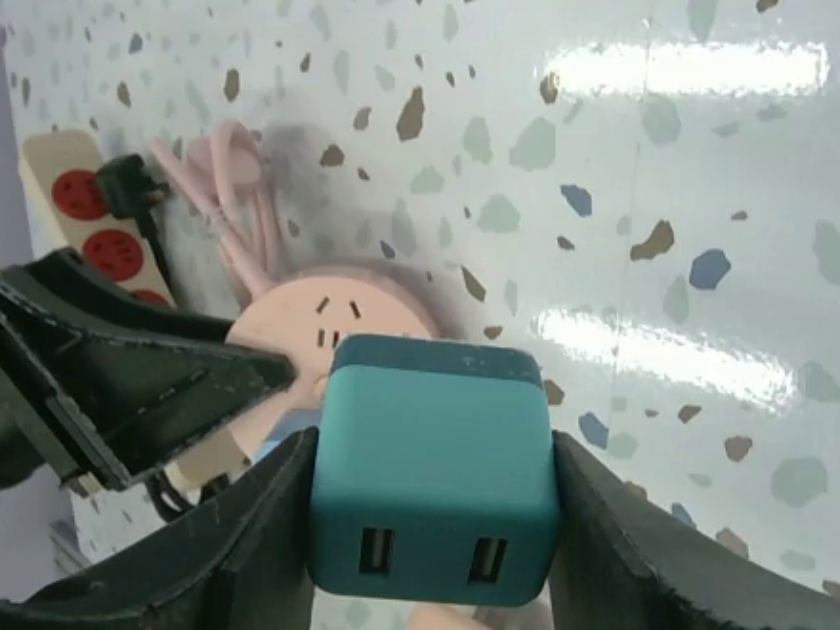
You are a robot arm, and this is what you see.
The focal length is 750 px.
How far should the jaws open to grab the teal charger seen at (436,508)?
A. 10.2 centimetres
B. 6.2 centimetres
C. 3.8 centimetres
C

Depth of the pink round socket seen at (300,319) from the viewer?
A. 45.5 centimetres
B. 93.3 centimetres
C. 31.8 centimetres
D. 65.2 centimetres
C

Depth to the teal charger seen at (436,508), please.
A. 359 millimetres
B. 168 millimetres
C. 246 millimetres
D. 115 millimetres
D

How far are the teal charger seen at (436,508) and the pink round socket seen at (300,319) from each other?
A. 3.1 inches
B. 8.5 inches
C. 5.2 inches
B

